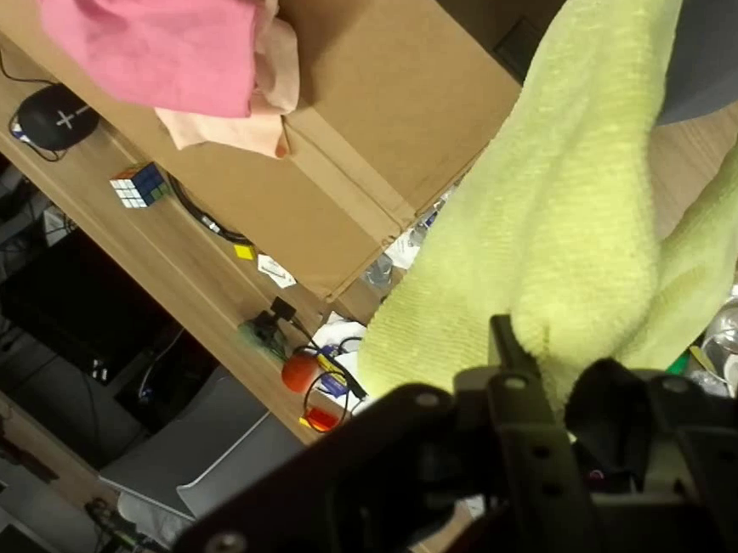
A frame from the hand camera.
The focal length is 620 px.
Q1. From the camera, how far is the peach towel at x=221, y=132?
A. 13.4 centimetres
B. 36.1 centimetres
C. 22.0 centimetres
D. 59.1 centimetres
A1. D

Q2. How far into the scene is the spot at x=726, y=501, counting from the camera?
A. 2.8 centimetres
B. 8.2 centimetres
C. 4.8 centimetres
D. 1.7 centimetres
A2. B

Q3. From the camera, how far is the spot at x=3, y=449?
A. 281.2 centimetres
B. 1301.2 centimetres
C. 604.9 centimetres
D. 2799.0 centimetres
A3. A

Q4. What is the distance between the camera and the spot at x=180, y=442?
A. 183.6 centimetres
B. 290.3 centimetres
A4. A

